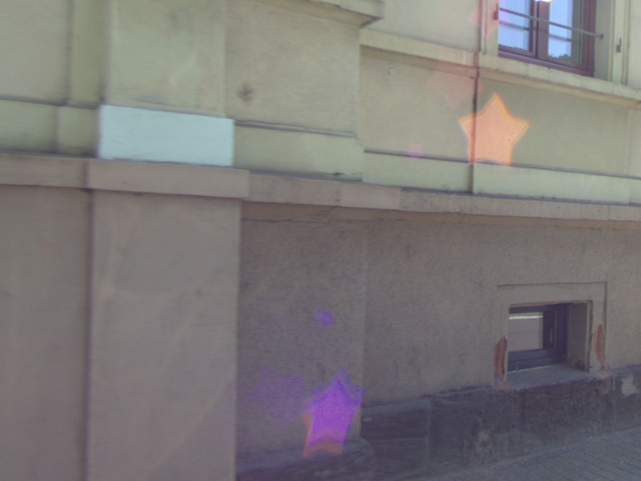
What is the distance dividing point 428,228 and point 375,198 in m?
0.48

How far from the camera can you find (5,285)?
2.06 m

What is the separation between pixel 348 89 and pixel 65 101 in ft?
3.91

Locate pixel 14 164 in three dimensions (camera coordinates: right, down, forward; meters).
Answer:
(-0.95, -0.23, 2.03)

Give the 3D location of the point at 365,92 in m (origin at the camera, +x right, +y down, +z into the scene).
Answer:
(0.25, -0.77, 3.38)

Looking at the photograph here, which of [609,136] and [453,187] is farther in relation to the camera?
[609,136]

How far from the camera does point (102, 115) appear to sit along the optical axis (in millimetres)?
2209

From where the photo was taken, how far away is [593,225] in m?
4.15

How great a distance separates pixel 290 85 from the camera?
270cm

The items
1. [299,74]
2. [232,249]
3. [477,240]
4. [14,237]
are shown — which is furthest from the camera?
[477,240]

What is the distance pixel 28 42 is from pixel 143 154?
0.54 meters

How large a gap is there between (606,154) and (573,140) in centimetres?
34

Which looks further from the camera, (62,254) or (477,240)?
(477,240)

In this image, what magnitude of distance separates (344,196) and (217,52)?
2.49ft

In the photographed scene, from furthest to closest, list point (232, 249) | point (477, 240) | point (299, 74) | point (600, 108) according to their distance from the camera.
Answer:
point (600, 108) → point (477, 240) → point (299, 74) → point (232, 249)

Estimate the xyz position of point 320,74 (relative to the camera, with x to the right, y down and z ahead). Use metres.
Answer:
(0.01, -0.70, 2.76)

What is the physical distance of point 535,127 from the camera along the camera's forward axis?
390 centimetres

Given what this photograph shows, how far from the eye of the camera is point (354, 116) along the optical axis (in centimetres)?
285

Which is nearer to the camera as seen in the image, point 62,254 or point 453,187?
point 62,254

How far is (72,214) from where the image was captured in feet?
7.02

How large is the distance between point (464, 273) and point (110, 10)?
2.32m

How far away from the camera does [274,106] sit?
2674 millimetres

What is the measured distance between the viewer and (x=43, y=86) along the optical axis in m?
2.28
